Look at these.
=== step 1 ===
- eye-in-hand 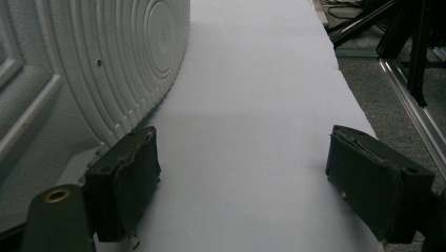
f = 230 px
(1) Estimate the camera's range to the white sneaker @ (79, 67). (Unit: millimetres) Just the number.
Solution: 73
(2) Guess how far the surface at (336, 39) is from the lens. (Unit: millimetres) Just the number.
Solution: 1175
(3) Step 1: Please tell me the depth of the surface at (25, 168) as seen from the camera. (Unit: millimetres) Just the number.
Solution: 63
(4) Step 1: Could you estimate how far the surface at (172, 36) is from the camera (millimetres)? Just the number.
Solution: 134
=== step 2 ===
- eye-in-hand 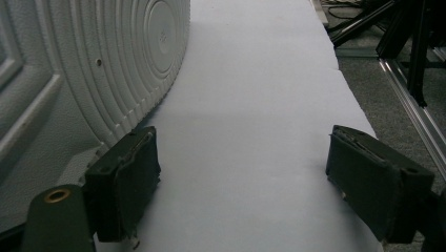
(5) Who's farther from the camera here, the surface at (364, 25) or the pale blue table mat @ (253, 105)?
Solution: surface at (364, 25)
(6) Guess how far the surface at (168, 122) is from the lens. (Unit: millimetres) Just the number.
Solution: 125
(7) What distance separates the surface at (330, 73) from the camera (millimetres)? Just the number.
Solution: 144
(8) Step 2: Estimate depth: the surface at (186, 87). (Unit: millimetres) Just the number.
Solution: 142
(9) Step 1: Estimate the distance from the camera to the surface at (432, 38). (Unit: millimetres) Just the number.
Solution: 1118
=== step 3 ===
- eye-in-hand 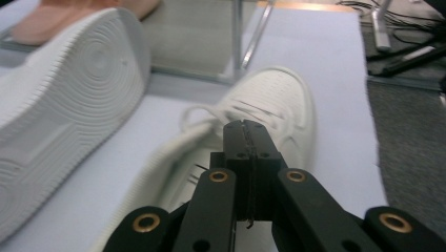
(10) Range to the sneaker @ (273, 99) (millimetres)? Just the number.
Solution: 196
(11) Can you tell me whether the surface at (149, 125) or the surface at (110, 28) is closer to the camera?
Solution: surface at (110, 28)
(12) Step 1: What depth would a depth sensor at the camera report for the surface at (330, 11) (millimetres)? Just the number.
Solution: 1464
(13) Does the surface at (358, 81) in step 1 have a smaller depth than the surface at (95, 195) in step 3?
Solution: no
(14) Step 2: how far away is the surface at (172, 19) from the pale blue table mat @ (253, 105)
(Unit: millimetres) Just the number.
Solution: 69
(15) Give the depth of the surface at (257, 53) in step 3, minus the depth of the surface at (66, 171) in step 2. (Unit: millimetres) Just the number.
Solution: 274
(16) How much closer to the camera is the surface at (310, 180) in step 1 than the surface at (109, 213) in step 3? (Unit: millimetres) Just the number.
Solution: 110
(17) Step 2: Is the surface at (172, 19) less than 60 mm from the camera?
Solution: no
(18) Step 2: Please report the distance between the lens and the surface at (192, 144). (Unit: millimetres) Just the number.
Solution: 116
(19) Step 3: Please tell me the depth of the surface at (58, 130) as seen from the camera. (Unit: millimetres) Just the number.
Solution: 210
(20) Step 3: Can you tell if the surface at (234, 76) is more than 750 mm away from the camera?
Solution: no
